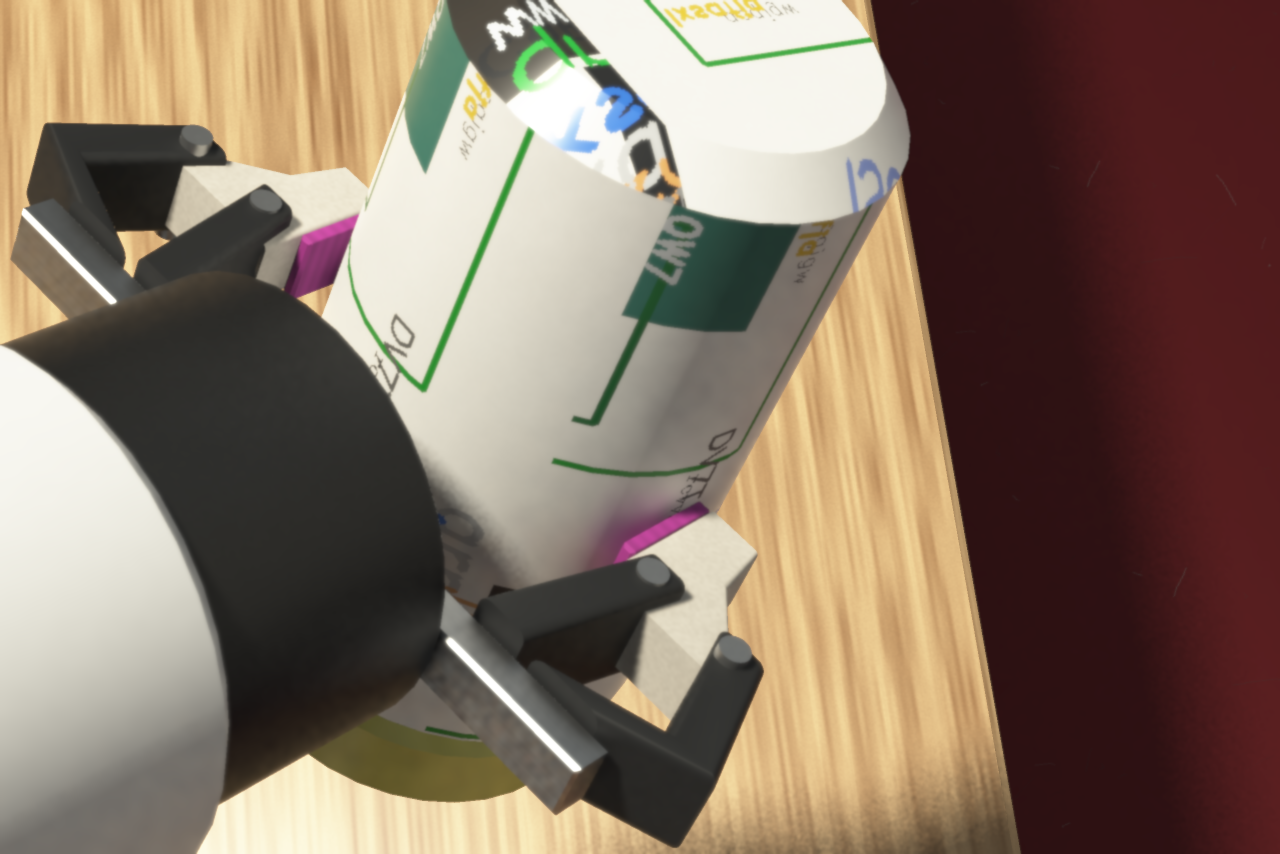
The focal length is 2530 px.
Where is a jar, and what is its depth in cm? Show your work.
Position in the image: (598, 285)
Edges: (365, 200), (799, 361)
Size in the image = sqrt((799 - 365)**2 + (361 - 200)**2) = 463 px
True size ~ 6.1 cm
Distance = focal length * true size / size in the image = 2530 * 6.1 / 463 = 33.3 cm
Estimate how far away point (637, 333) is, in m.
0.313
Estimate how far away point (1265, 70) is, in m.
1.378
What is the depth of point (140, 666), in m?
0.265
